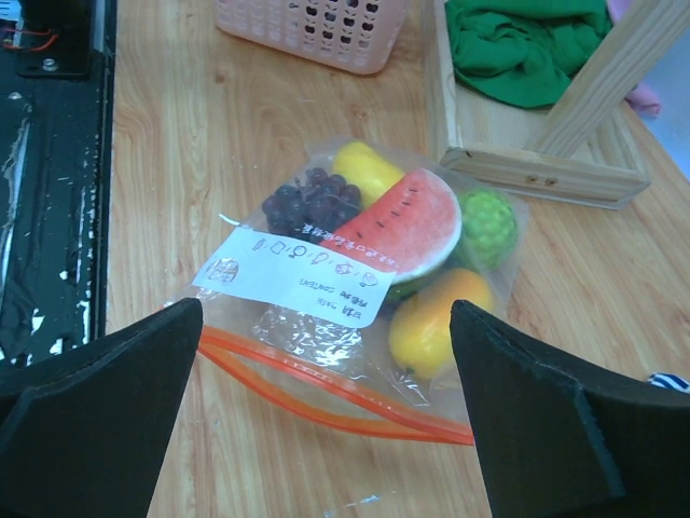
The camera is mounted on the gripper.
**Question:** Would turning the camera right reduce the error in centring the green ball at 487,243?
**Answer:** yes

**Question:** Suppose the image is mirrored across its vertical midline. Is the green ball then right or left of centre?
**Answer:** left

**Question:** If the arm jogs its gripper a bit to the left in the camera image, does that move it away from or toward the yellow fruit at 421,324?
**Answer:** away from

